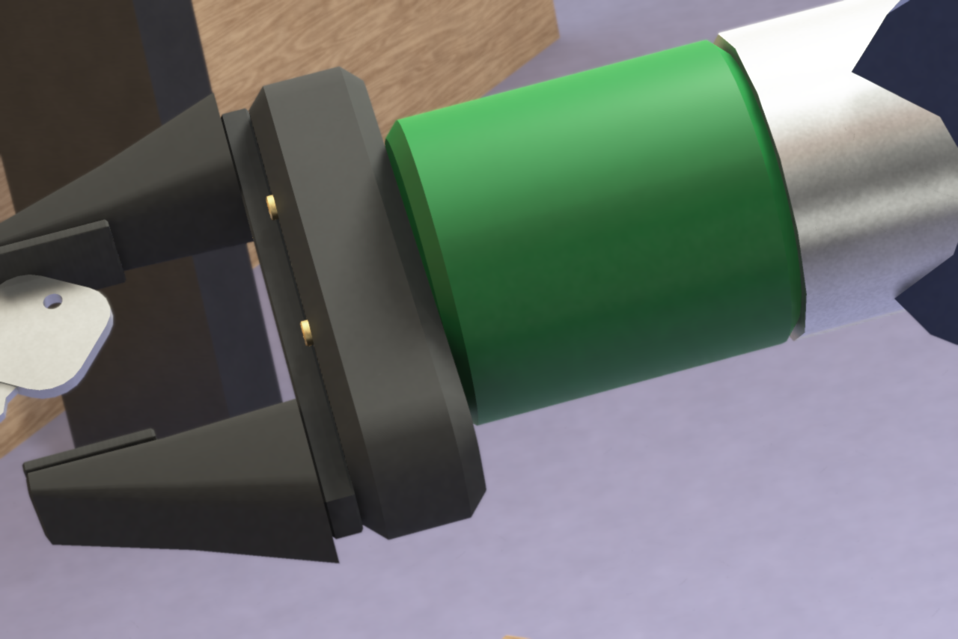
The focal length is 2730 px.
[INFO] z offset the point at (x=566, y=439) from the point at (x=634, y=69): 275 centimetres
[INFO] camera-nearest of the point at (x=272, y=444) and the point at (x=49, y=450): the point at (x=272, y=444)
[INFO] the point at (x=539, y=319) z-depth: 52 centimetres
